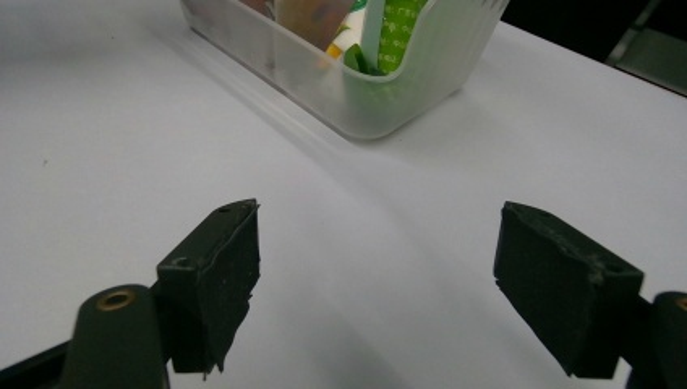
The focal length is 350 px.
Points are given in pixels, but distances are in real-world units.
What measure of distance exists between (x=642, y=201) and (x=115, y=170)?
12.24 inches

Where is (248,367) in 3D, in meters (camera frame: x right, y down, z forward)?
(-0.036, 0.065, 0.133)

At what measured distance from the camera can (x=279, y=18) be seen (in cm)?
21.0

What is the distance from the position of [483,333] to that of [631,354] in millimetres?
91

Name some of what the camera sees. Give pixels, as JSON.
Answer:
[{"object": "clear tub", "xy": [405, 89]}]

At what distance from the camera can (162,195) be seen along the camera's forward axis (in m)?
0.183

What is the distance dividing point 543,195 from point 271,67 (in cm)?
19.1

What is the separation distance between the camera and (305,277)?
15.9 centimetres

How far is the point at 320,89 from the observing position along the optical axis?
0.688 feet

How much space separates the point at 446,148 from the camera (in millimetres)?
230

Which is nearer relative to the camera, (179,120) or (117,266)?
(117,266)

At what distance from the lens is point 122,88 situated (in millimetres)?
238

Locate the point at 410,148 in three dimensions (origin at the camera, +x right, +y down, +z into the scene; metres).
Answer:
(0.043, -0.030, 0.226)

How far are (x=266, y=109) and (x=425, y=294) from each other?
15.7cm

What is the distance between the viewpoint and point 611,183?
22.5cm

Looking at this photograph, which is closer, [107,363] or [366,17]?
[107,363]

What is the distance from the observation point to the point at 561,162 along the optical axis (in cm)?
23.3

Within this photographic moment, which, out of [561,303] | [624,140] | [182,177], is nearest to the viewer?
[561,303]
